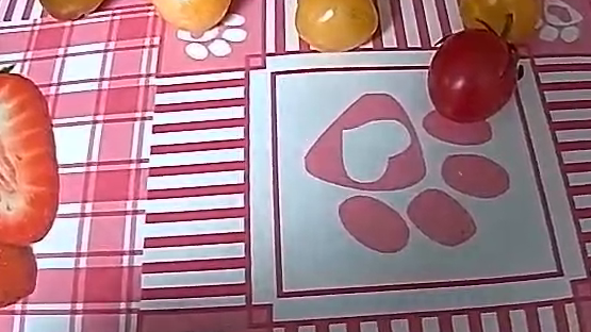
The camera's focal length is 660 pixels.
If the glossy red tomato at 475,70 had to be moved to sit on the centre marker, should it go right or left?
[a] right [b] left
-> [b] left
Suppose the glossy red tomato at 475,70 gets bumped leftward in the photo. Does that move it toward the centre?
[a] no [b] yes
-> [b] yes
